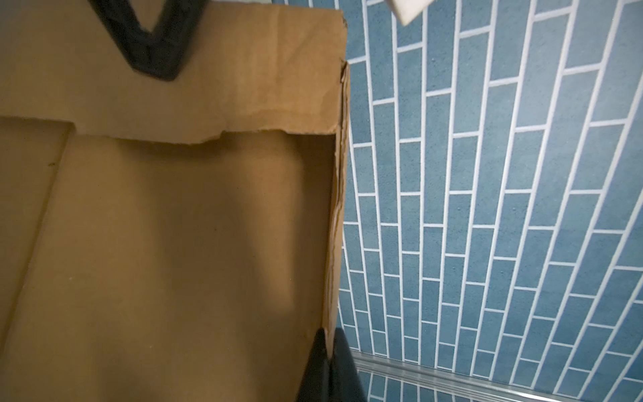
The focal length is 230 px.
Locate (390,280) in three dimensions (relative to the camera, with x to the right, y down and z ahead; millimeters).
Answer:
(149, 153, 530)

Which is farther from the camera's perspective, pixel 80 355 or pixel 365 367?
pixel 365 367

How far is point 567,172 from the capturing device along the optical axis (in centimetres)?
33.6

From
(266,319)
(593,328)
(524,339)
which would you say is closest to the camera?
(266,319)

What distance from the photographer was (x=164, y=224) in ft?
0.403

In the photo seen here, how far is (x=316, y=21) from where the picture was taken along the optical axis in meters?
0.082

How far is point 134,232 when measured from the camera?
12.4cm

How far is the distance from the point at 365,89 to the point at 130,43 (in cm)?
35.7

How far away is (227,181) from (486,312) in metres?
0.576

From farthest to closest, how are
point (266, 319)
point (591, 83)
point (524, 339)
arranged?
point (524, 339), point (591, 83), point (266, 319)

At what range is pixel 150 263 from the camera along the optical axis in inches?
4.87

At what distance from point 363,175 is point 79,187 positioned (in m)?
0.386

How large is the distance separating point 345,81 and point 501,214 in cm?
42.8

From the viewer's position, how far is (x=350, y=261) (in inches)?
21.45

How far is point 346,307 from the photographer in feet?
2.031

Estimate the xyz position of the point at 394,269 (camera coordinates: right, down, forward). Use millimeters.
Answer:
(152, 124, 514)

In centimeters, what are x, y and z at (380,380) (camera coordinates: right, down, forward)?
(14.9, 44.6, 63.6)

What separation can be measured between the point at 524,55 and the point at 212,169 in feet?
1.333

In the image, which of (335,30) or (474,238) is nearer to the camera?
(335,30)

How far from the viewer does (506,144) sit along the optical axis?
0.347m

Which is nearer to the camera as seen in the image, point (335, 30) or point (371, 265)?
point (335, 30)

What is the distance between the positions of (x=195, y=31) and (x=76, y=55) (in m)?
0.052

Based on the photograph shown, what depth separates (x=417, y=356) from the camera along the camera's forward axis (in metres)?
0.611
